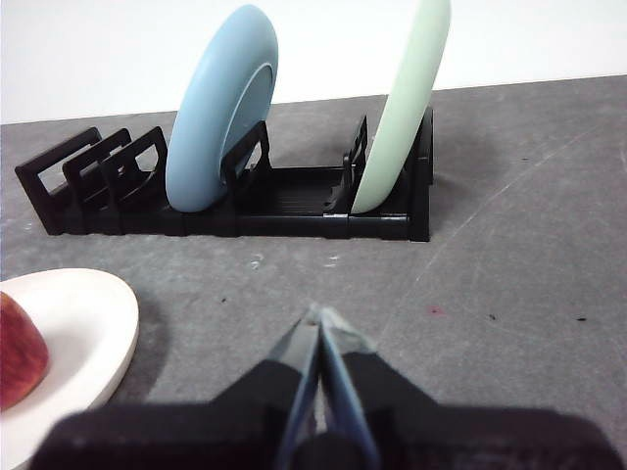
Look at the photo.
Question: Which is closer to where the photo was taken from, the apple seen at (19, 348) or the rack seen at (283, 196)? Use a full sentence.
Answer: Of the apple seen at (19, 348) and the rack seen at (283, 196), the lower depth value goes to the apple.

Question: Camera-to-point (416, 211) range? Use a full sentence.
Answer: Seen from the camera, point (416, 211) lies at a depth of 0.373 metres.

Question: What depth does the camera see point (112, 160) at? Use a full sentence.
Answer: Point (112, 160) has a depth from the camera of 0.439 metres.

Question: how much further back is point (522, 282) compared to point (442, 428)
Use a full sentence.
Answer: The additional distance from the camera to point (522, 282), beyond point (442, 428), is 0.264 metres.

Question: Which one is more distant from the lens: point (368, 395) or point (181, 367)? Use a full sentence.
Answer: Of the pair point (368, 395) and point (181, 367), the one farther out is point (181, 367).

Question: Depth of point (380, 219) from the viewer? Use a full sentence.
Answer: The camera sees point (380, 219) at a depth of 0.383 metres.

